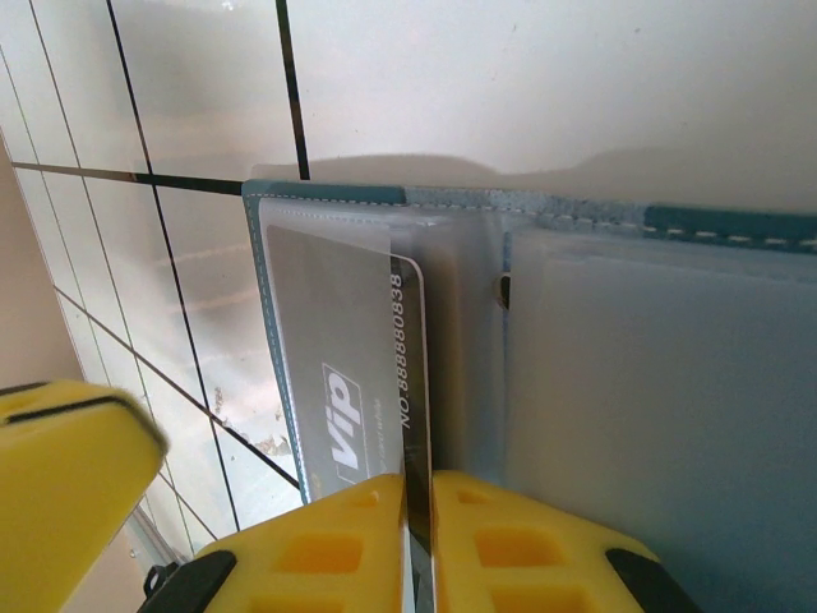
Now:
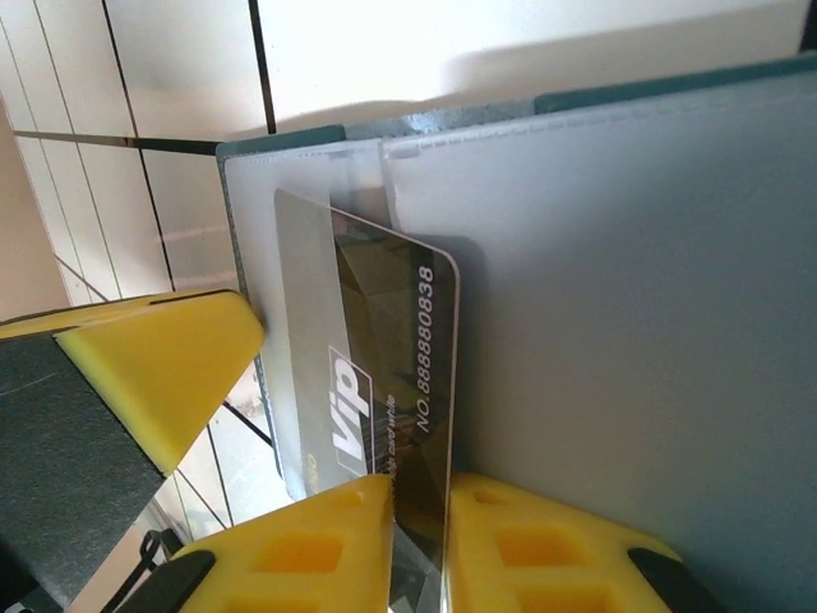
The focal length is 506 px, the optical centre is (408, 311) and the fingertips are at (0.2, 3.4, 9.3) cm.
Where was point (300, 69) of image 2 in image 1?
[338, 114]
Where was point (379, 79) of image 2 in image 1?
[431, 132]
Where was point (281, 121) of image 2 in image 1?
[314, 163]
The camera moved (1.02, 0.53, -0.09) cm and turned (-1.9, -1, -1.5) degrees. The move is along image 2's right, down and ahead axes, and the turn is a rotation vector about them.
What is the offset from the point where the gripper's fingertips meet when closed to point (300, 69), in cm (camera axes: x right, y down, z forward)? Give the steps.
Match in image 1: (338, 114)
Lens distortion: small
Corrected for the turn = (338, 114) rotated by (1.9, 1, 1.5) degrees = (352, 93)
Parallax in x = 352 − 300 = 52 px
Pixels from centre = 352 − 408 = -56 px
Depth = (focal length × move right − pixels from centre × move ahead) / parallax = (506 × 1.02 − (-56) × (-0.09)) / 52 = (516.12 − 5.04) / 52 = 511.08 / 52 = 9.8 cm
Right of the camera = (x − centre x) × depth / focal length = (300 − 408) × 9.8 / 506 = -2.1 cm
Down from the camera = (y − centre y) × depth / focal length = (69 − 311) × 9.8 / 506 = -4.7 cm
Offset = (right, down, depth) − fingertips = (-2.1, -4.7, 9.8) − (0.2, 3.4, 9.3) = (-2.3, -8.1, 0.5) cm
Between the fingers? no
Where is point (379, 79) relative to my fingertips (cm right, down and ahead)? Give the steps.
Match in image 1: (431, 132)
Lens distortion: small
Corrected for the turn = (431, 132) rotated by (1.9, 1, 1.5) degrees = (445, 113)
Parallax in x = 445 − 379 = 66 px
Pixels from centre = 445 − 408 = 37 px
Depth = (focal length × move right − pixels from centre × move ahead) / parallax = (506 × 1.02 − 37 × (-0.09)) / 66 = (516.12 − (-3.33)) / 66 = 519.45 / 66 = 7.9 cm
Right of the camera = (x − centre x) × depth / focal length = (379 − 408) × 7.9 / 506 = -0.5 cm
Down from the camera = (y − centre y) × depth / focal length = (79 − 311) × 7.9 / 506 = -3.6 cm
Offset = (right, down, depth) − fingertips = (-0.5, -3.6, 7.9) − (0.2, 3.4, 9.3) = (-0.7, -7.0, -1.4) cm
Between the fingers? no
